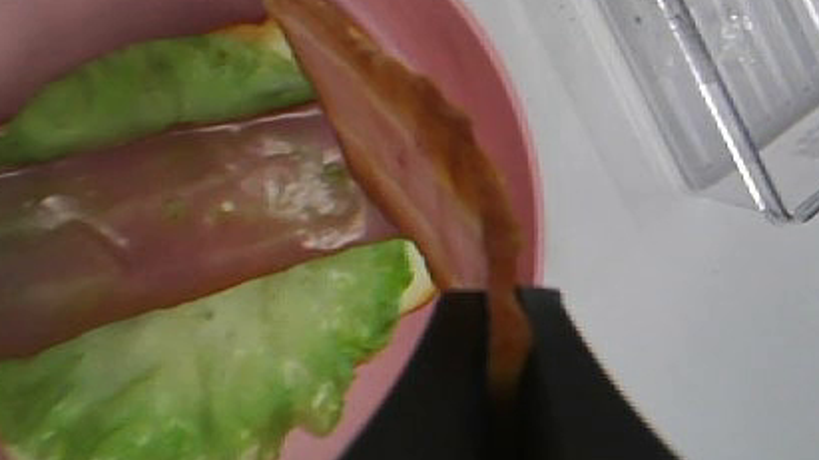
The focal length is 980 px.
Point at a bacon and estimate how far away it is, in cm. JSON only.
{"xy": [28, 255], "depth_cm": 23.3}
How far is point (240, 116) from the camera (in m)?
0.260
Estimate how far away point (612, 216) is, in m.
0.344
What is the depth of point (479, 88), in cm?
29.7
